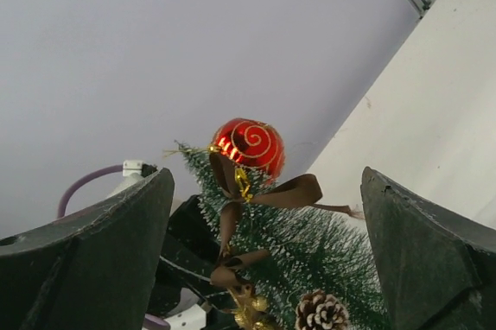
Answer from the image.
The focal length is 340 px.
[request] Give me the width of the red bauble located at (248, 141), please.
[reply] about 5.7 centimetres
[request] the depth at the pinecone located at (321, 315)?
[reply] about 21.4 centimetres
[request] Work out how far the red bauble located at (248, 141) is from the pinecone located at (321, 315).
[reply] about 13.2 centimetres
